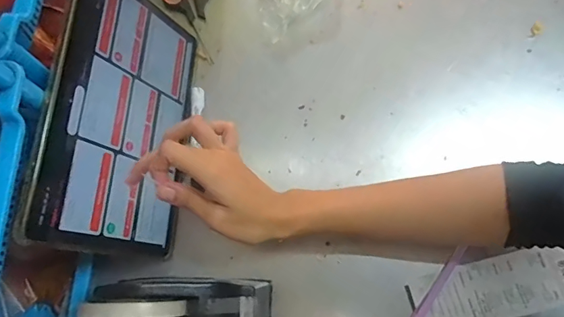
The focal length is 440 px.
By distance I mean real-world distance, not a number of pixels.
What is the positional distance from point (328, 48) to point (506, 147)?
217 mm

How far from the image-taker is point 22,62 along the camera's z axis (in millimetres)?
345

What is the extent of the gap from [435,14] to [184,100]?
0.302 metres

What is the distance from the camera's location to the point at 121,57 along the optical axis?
0.412m

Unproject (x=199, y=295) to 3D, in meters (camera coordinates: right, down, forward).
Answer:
(-0.074, 0.123, 0.400)

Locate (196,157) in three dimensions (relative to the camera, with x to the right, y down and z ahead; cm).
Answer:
(-7.3, -0.1, 37.7)

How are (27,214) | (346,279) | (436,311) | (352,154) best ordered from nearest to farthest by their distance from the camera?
1. (27,214)
2. (436,311)
3. (352,154)
4. (346,279)

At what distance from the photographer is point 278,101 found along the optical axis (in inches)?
19.86

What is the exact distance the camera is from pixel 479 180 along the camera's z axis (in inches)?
14.88

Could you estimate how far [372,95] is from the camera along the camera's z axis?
493mm

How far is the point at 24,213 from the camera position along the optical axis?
32.7 cm

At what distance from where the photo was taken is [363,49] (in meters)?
0.506

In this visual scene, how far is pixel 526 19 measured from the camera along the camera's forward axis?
0.498 meters

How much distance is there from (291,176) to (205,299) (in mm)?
155

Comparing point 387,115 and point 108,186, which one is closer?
point 108,186

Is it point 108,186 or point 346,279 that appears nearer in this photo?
point 108,186

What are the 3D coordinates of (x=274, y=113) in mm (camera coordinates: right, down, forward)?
(-8, -51, 501)

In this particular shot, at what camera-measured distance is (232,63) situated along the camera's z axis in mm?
517

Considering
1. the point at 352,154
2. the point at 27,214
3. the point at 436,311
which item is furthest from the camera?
the point at 352,154

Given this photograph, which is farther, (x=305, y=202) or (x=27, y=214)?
(x=305, y=202)

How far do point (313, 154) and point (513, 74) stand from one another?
23.6 centimetres

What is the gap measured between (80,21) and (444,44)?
379mm

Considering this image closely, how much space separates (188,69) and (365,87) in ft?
0.661
